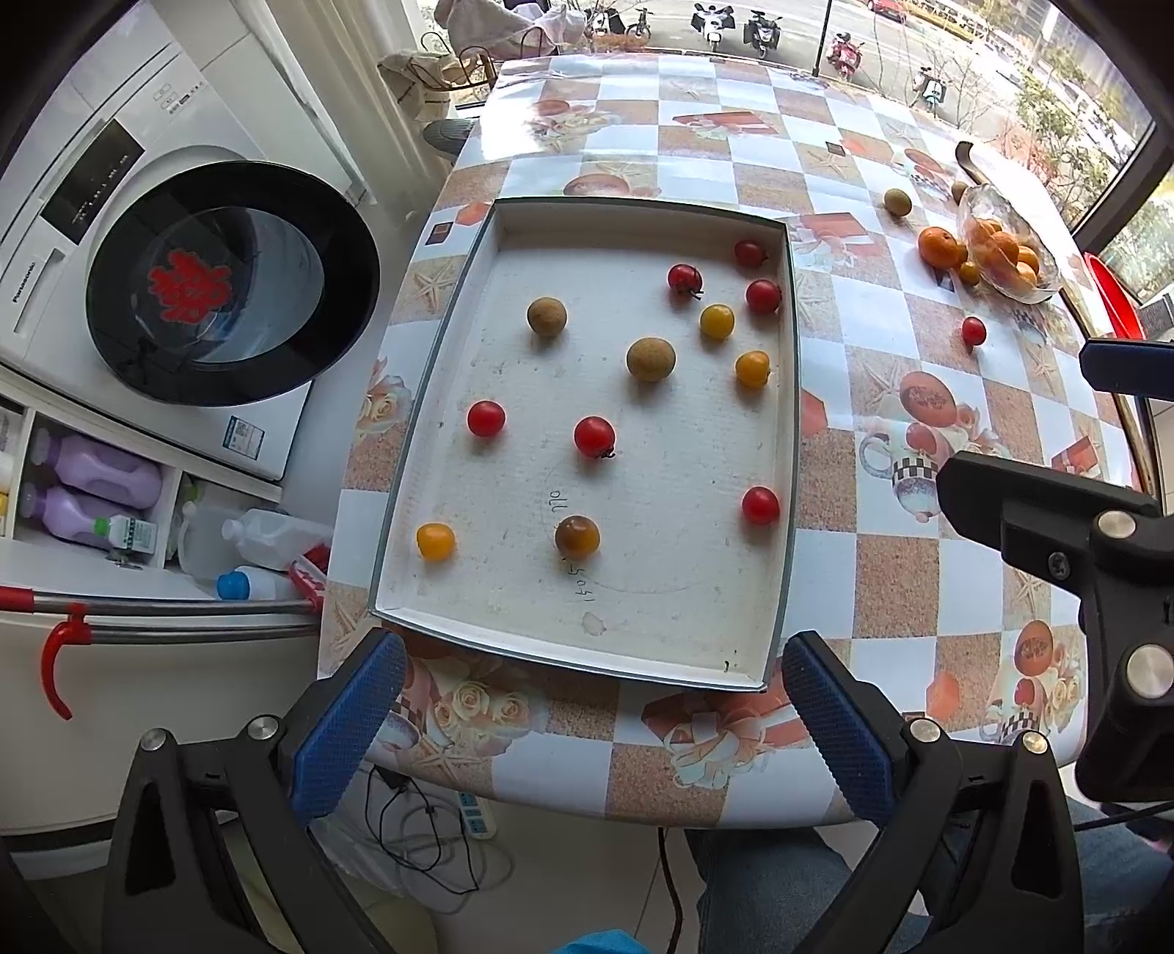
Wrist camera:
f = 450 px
Q: How about the brown round fruit at [650, 359], does it exceed 1.4 cm across? Answer yes or no.
A: yes
Q: Could you estimate how far the brown round fruit at [650, 359] is from the camera, in cm?
A: 24.0 cm
Q: Say the depth of the white tray at [682, 591]. [cm]
A: 23.6 cm
